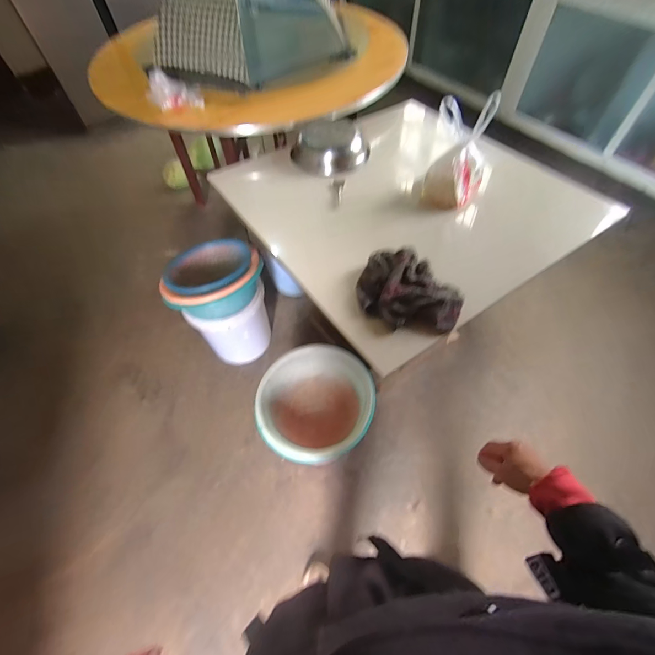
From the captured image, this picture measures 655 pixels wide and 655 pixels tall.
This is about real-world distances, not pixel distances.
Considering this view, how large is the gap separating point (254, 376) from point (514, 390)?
1.03 meters

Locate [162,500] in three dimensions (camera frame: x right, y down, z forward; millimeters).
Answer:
(-566, 594, 1175)

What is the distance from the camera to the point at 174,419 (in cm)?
133.9

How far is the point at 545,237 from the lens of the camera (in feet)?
3.53

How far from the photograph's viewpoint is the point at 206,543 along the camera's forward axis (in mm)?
1099

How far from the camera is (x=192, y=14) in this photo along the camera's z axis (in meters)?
1.04

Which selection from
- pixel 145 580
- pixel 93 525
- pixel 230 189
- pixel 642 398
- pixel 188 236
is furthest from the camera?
pixel 188 236

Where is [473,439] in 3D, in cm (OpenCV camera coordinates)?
(54.1, 41.6, 127.1)

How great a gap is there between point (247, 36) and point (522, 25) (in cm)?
145.0

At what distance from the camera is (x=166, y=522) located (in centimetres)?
113.8

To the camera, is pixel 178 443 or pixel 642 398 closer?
pixel 178 443

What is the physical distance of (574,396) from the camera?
137.3cm

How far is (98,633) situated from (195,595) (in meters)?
0.27

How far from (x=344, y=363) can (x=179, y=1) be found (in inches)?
47.75

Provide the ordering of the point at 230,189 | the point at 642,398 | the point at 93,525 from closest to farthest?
the point at 230,189 < the point at 93,525 < the point at 642,398

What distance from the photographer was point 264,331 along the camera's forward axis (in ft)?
4.60

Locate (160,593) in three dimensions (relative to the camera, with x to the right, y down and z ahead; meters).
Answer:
(-0.503, 0.800, 1.032)

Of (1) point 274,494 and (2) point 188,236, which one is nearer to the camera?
(1) point 274,494

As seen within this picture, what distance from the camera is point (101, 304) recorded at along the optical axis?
5.391 feet

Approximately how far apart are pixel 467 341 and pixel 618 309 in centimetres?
70.7

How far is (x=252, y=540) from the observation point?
109.4 cm

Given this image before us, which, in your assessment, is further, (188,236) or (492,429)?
(188,236)

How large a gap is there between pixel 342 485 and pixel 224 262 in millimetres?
902
